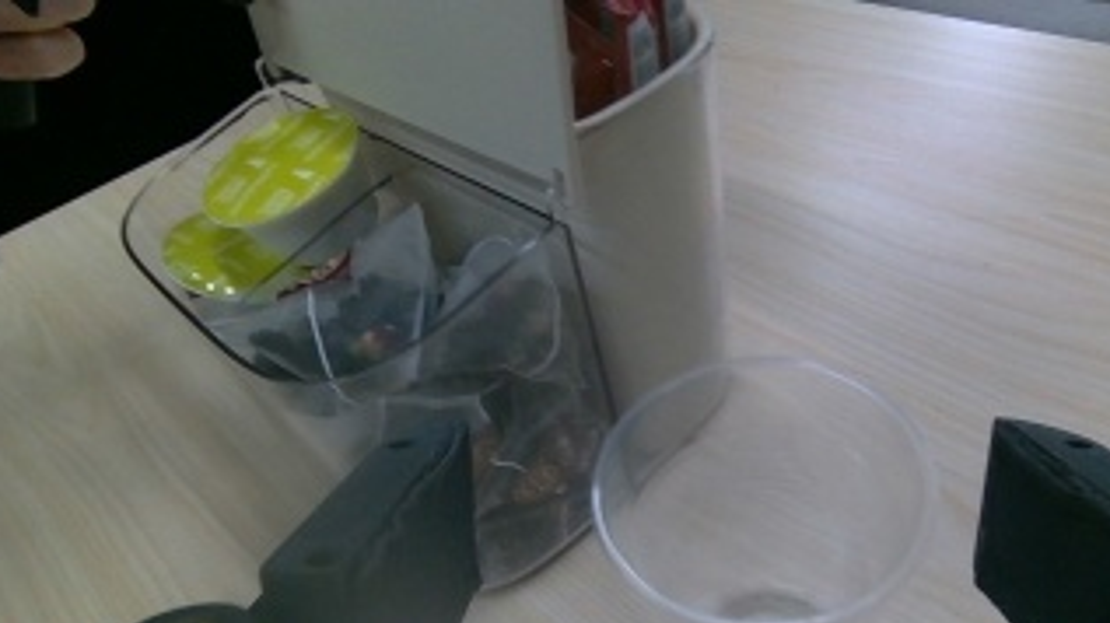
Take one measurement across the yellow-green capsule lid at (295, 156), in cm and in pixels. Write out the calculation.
True size: about 5.2 cm
Edge pixels: (207, 215), (350, 120)
Apparent size = sqrt((350 - 207)^2 + (215 - 120)^2) = 172 px
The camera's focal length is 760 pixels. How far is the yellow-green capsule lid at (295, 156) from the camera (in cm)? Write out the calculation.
Depth = focal length * true size / apparent size = 760 * 5.2 / 172 = 23.0 cm
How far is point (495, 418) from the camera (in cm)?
21.1
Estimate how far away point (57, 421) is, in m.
0.347
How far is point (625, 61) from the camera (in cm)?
18.2
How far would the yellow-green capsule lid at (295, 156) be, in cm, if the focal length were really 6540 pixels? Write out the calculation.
Depth = focal length * true size / apparent size = 6540 * 5.2 / 172 = 197.7 cm
